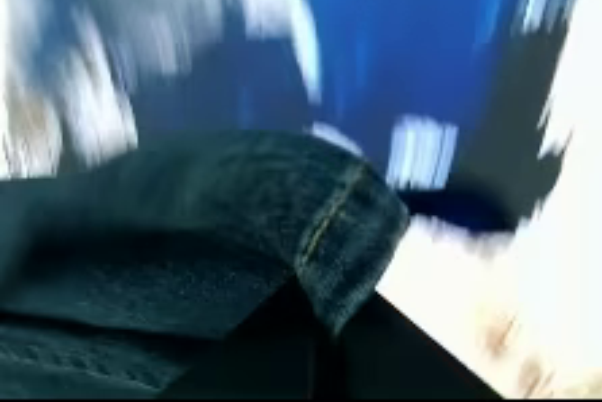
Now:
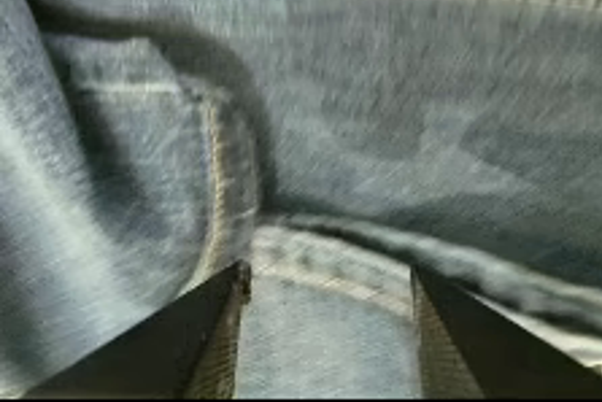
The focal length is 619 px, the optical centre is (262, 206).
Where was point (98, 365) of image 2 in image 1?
on the gripper
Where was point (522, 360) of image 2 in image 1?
on the gripper
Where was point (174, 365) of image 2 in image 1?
on the gripper
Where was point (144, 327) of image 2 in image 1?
on the gripper
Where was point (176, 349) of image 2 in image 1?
on the gripper
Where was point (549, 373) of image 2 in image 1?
on the gripper
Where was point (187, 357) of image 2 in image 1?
on the gripper
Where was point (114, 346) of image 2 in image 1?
on the gripper
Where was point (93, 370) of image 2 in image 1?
on the gripper
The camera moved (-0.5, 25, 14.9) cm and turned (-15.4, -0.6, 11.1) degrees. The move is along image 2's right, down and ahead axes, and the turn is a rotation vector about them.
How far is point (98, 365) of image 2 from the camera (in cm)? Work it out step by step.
Match in image 1: it moves with the camera, so can't triangulate
Depth ≈ 10.8 cm
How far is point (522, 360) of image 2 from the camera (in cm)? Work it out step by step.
Match in image 1: it moves with the camera, so can't triangulate
Depth ≈ 10.9 cm
